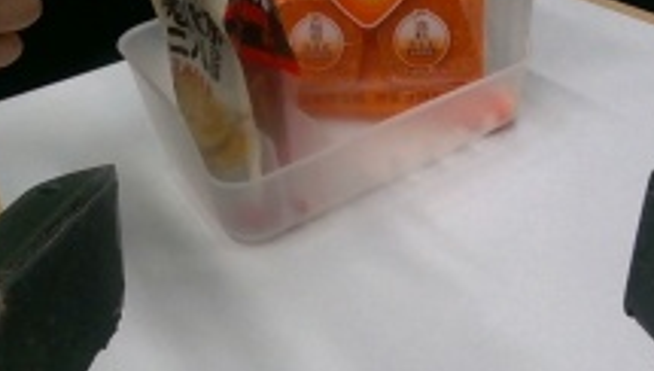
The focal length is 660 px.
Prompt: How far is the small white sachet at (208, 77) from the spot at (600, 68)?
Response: 0.305 m

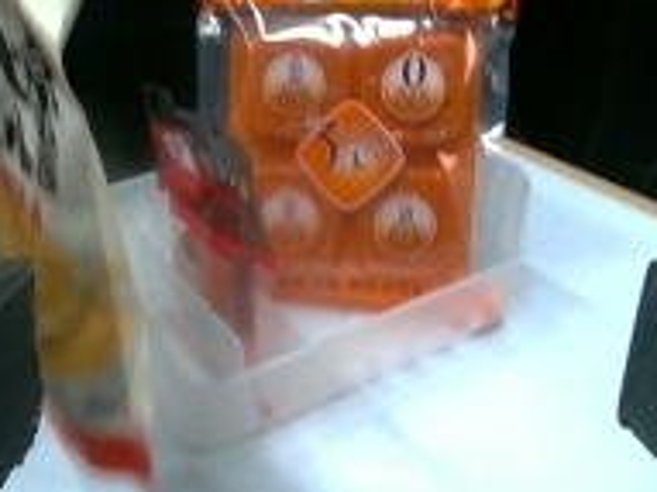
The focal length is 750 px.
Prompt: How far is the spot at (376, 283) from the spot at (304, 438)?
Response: 0.116 m

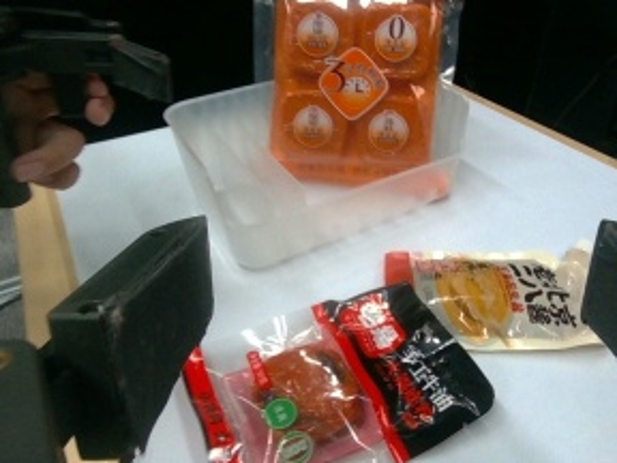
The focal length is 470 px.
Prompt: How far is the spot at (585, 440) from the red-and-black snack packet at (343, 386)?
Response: 0.137 m

